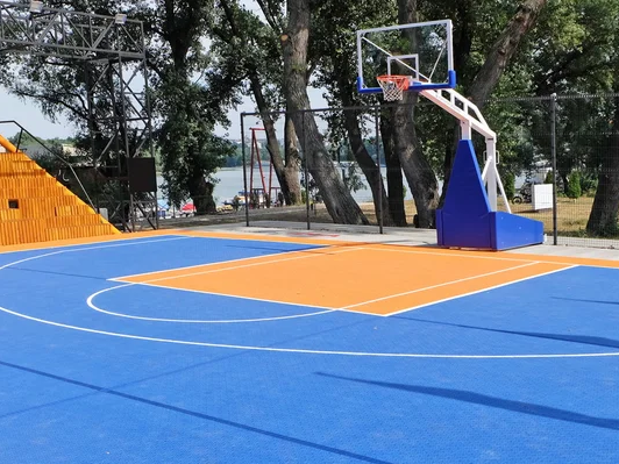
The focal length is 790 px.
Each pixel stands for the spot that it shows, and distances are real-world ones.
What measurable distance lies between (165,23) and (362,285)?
2151 centimetres

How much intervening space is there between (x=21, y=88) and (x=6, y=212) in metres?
12.1

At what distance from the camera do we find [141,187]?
21297 millimetres

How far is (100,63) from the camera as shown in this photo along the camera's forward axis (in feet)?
73.5

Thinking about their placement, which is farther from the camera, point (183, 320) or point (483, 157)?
point (483, 157)

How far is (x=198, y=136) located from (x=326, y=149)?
8.18 meters

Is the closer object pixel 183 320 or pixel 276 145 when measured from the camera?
pixel 183 320

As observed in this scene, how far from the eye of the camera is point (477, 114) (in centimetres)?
1512

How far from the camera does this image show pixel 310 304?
1003 centimetres

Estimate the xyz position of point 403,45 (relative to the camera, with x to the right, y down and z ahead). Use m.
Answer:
(2.42, -4.82, 20.34)

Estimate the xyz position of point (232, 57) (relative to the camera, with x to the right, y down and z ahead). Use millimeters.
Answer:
(-2954, -6665, 30120)

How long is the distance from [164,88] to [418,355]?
23004mm

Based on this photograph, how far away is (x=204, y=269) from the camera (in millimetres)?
13549

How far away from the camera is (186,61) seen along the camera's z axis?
99.9ft

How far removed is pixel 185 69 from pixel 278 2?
445cm

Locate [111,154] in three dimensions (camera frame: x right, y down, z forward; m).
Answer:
(-6.75, -2.65, 26.90)

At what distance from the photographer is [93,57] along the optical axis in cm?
2145

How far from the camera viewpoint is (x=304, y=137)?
63.9ft

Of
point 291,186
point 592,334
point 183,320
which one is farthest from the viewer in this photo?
point 291,186

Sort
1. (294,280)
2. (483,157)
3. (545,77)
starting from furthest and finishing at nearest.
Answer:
(545,77) → (483,157) → (294,280)

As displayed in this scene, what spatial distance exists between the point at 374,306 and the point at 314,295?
1128 mm

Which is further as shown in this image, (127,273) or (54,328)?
(127,273)

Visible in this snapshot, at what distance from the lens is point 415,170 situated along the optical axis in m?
21.1
